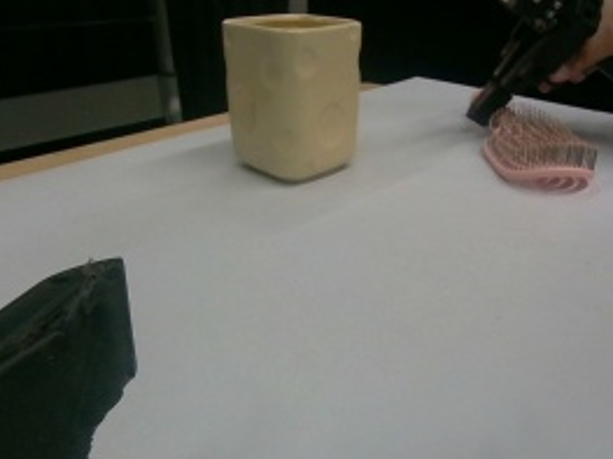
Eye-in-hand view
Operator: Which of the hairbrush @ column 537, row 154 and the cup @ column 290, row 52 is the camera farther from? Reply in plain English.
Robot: The hairbrush.
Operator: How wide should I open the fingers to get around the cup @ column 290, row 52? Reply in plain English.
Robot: 97 millimetres or so.
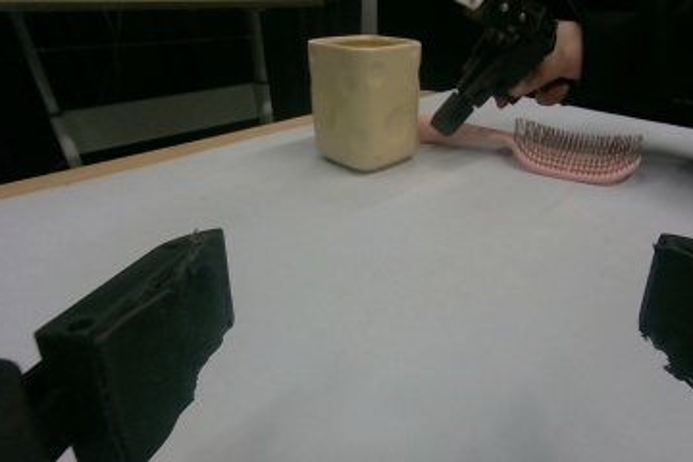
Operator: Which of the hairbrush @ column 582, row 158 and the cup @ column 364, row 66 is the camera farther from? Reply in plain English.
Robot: The hairbrush.
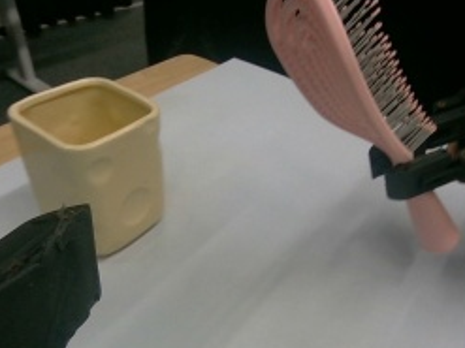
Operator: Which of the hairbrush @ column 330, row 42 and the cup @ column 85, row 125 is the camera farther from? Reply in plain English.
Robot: The cup.
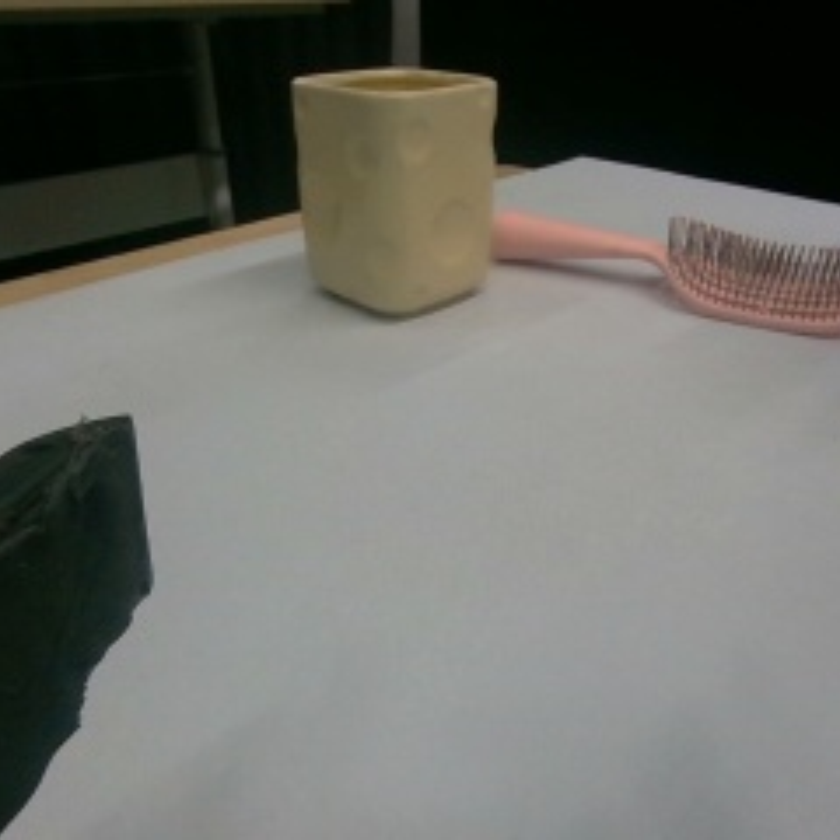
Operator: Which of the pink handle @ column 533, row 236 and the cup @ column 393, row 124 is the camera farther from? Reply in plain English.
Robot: The pink handle.
